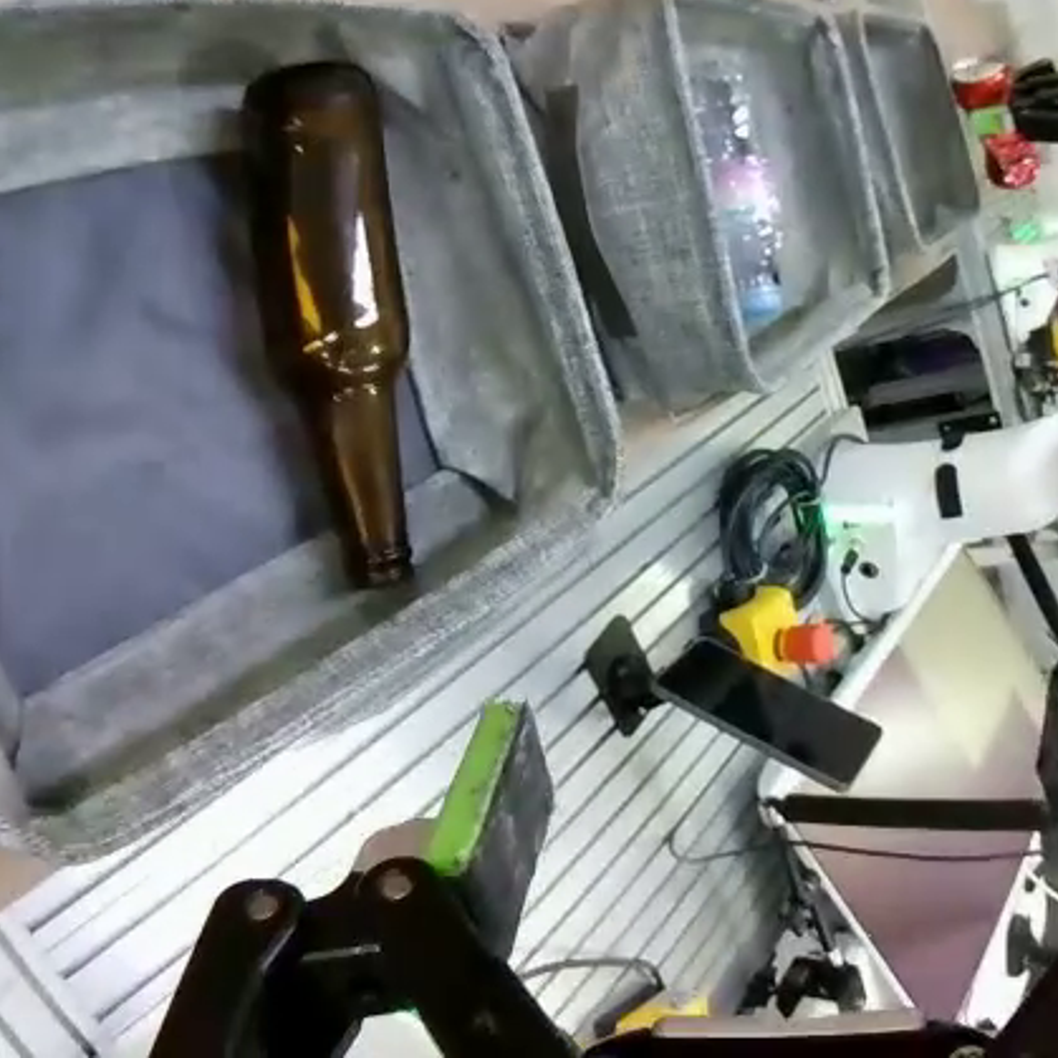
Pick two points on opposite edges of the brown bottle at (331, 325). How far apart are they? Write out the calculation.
Physical span ≈ 5.1 cm
Endpoints: (269, 334), (405, 316)
Span in pixels = √((405 - 269)² + (334 - 316)²) = 137 px
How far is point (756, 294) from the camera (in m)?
0.571
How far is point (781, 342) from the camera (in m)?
0.540
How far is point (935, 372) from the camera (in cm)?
229.0
